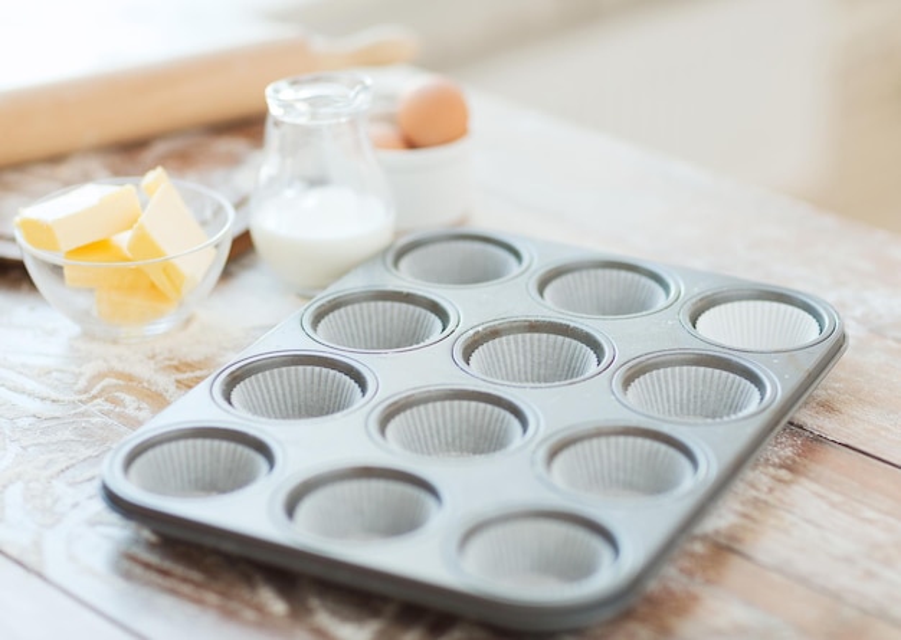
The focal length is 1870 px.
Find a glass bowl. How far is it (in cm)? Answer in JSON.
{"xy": [128, 281], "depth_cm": 101.3}
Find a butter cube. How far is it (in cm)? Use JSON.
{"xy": [79, 216], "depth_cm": 100.1}
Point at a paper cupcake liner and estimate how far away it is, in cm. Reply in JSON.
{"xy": [361, 505], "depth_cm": 85.9}
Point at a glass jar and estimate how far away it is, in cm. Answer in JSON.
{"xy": [320, 181], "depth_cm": 110.9}
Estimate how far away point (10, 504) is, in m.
0.890
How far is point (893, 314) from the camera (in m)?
1.076
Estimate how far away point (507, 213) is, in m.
1.220
